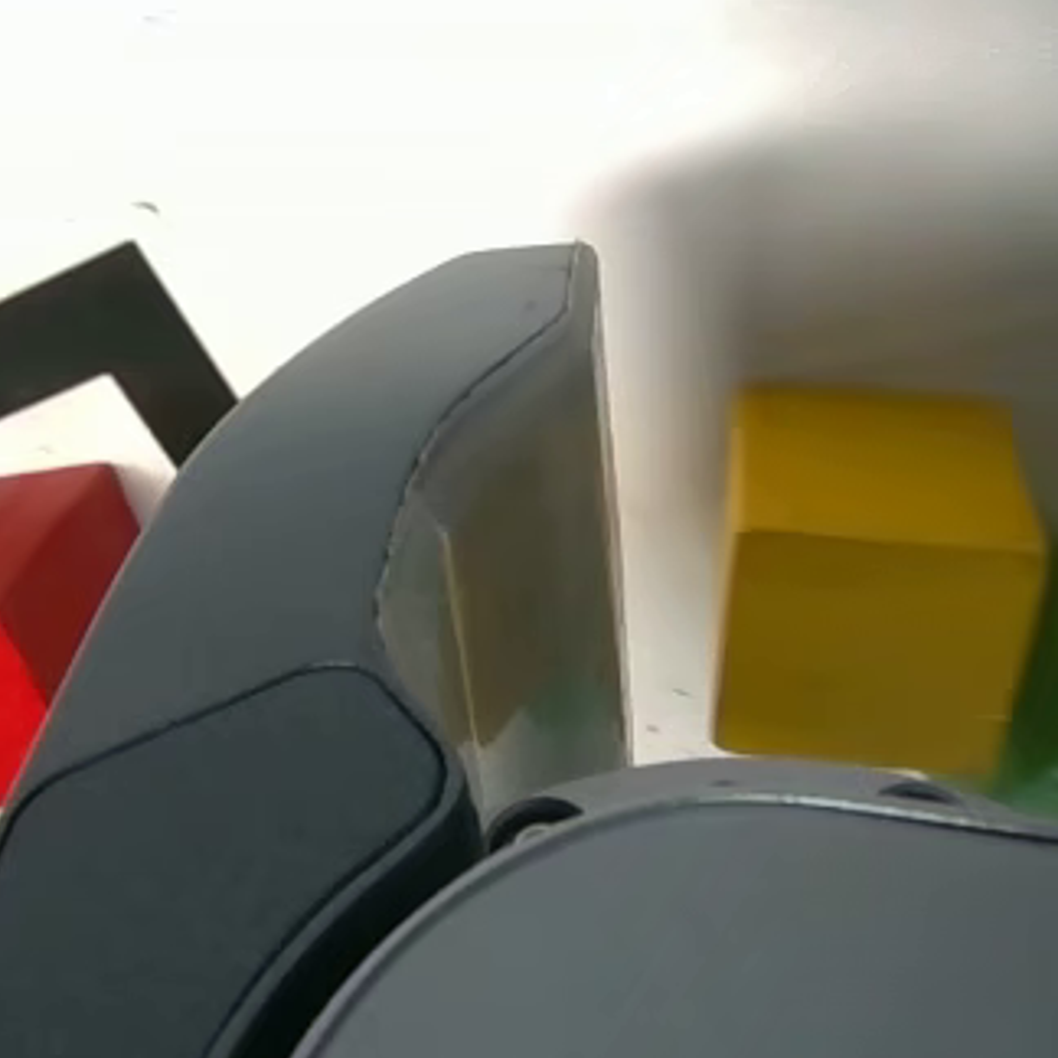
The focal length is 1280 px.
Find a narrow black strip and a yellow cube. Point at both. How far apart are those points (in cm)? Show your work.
Narrow black strip: at (106, 318), depth ≈ 20.7 cm
Yellow cube: at (880, 530), depth ≈ 16.7 cm
Offset across the image ≈ 12.0 cm
Depth offset = 20.7 - 16.7 = 4.0 cm
Total distance = sqrt(offset across the image^2 + depth offset^2) = sqrt(12.0^2 + 4.0^2) = 12.6 cm
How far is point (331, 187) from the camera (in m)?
0.19
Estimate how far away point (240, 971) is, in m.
0.06
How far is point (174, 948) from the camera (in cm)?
6.2
